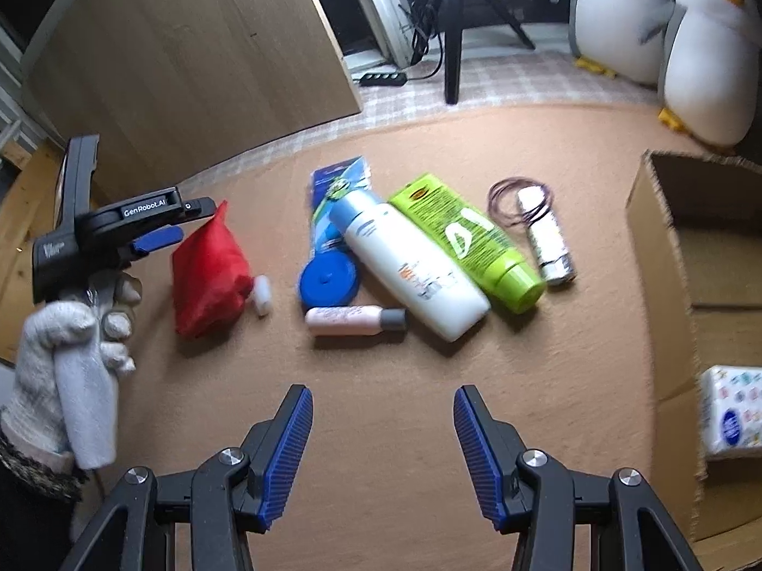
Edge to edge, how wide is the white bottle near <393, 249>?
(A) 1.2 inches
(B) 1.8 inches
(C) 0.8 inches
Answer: B
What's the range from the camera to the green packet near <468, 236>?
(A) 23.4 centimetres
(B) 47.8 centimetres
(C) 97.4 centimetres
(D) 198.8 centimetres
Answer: A
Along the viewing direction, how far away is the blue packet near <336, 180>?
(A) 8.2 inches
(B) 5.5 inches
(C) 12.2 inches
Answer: C
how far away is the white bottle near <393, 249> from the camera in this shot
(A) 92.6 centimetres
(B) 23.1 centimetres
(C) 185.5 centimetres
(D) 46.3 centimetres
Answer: B
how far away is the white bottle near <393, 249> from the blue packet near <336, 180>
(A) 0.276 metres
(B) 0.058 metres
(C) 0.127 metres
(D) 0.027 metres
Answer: C
